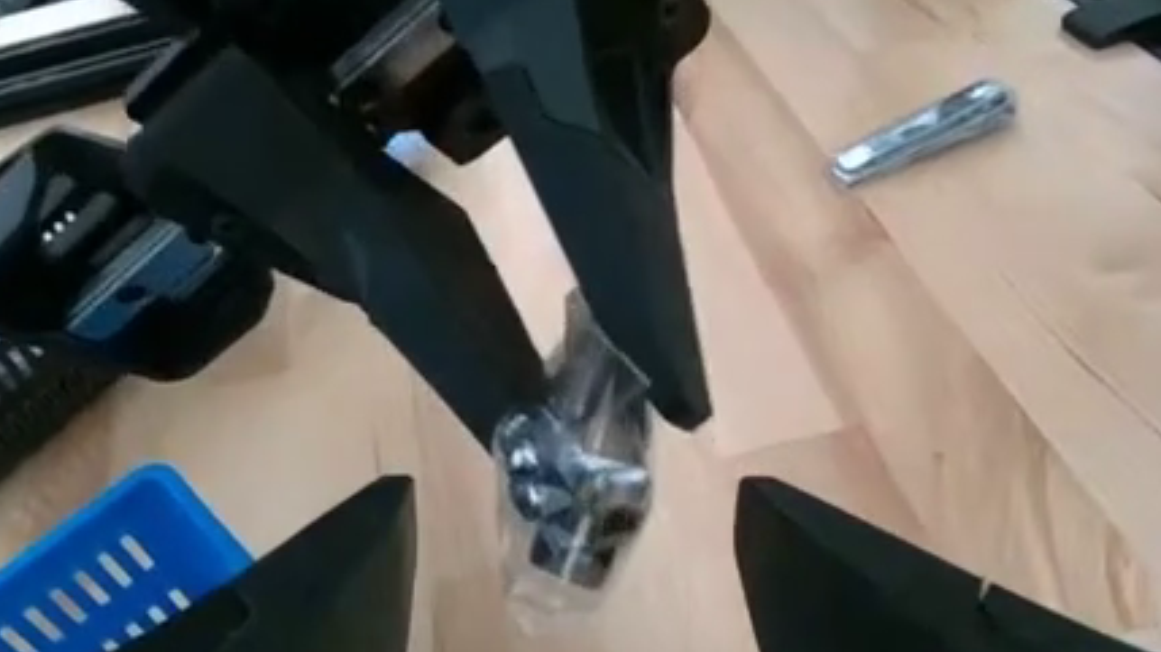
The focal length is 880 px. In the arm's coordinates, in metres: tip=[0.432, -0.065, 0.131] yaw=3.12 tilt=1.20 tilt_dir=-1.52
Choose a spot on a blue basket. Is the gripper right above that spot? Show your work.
Blue basket: pixel (144, 542)
Where the gripper would land: (583, 523)
Gap right in the image ≈ -0.125 m
Gap up in the image ≈ 0.075 m (measured parallel to the ground, though from here the point appears below the landing spot)
Image right, in the arm's axes = (cos(yaw), sin(yaw)) = (cos(3.12), sin(3.12)) = (-1.000, 0.022)
Image up, in the arm's axes = (-sin(yaw), cos(yaw)) = (-0.022, -1.000)
Move = gap right · image right + gap up · image up = -0.125 · (-1.000, 0.022) + 0.075 · (-0.022, -1.000) = (0.123, -0.078) m
Target = tip + move = (0.432, -0.065) + (0.123, -0.078) = (0.555, -0.143) m
Distance to move = √(0.123² + (-0.078)²) = 0.146 m
Lined up (within 0.02 m)? 0.146 ≥ 0.02, so no
